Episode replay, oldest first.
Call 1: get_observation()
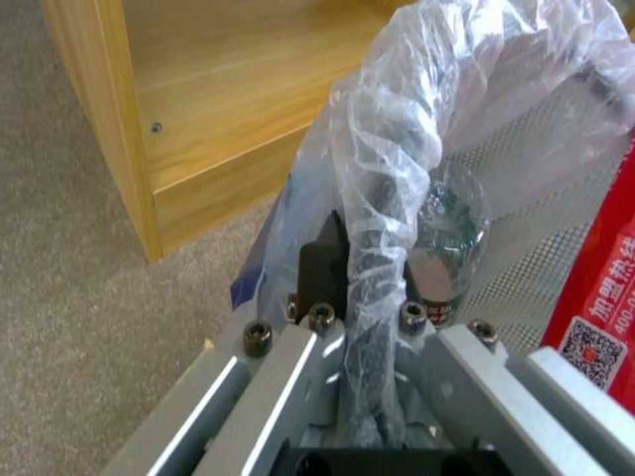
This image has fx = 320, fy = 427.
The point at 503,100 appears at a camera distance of 0.169m.
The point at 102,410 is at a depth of 0.317m.
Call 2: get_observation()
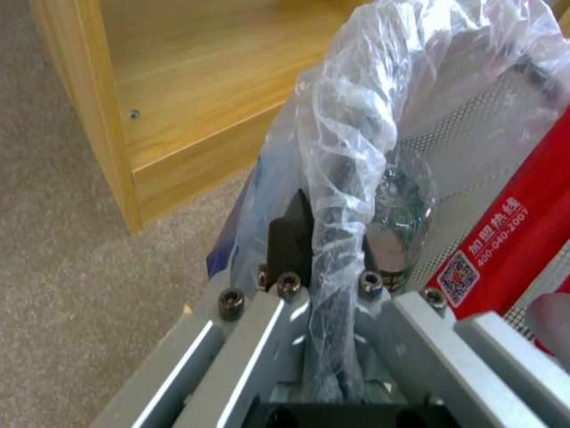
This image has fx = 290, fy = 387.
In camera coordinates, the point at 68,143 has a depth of 0.445m.
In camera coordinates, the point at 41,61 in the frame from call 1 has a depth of 0.500m.
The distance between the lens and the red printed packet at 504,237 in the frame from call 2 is 0.166m.
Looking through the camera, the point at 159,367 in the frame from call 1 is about 0.346m away.
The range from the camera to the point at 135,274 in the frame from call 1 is 0.386m.
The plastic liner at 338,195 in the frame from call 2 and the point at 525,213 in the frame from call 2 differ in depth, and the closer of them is the plastic liner at 338,195 in the frame from call 2.
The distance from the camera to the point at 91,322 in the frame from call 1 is 0.350m.
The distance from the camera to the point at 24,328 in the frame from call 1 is 0.332m.
